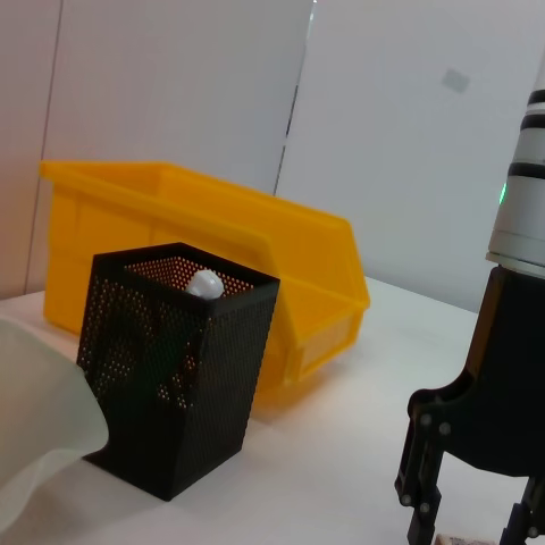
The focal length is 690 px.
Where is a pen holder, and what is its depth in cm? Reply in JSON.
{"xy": [176, 363], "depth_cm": 33.8}
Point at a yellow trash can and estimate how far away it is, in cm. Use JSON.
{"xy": [228, 243], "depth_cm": 44.2}
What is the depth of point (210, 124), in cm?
74.3
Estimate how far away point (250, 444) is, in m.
0.427
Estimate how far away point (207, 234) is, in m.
0.447
